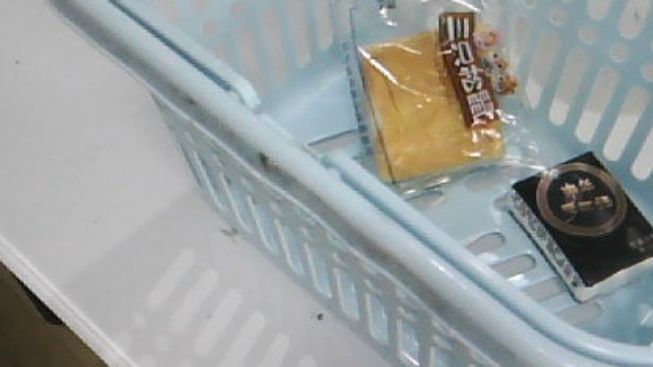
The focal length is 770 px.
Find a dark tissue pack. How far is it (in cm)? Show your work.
Position in the image: (574, 208)
Endpoints: (545, 170), (627, 279)
Span in the image = sqrt((627 - 545)^2 + (279 - 170)^2) = 136 px
Actual span: about 7.4 cm
Depth = focal length * actual span / span in the image = 770 * 7.4 / 136 = 41.9 cm
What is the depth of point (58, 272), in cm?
42.9
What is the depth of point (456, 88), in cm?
40.3
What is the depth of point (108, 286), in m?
0.425
